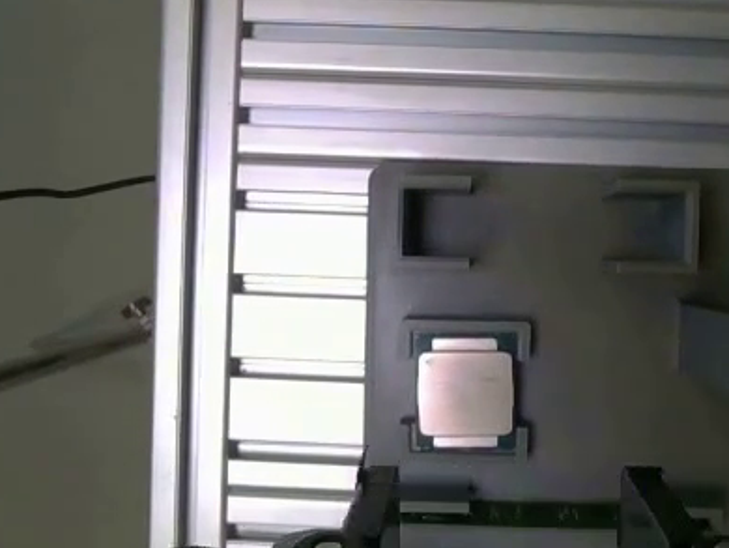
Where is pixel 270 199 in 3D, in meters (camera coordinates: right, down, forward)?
(-0.044, -0.035, 0.357)

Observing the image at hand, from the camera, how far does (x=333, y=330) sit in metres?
0.353

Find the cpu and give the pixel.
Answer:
(462, 391)

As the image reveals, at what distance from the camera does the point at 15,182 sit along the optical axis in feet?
4.166

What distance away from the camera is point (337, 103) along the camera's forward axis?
1.146ft

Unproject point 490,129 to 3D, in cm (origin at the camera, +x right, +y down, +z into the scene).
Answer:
(5.9, -6.7, 34.0)

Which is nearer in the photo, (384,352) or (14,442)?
(384,352)

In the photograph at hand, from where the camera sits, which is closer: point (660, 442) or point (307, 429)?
point (660, 442)

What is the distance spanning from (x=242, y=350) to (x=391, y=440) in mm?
83

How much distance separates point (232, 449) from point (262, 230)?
106 millimetres

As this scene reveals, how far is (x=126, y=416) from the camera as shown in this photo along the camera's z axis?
1.247m

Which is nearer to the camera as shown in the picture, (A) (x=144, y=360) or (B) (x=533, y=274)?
(B) (x=533, y=274)

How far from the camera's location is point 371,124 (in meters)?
0.348

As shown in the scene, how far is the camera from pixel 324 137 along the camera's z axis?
35.0cm

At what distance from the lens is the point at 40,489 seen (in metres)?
1.271

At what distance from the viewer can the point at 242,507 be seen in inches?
14.31

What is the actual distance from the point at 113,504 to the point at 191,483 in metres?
0.982
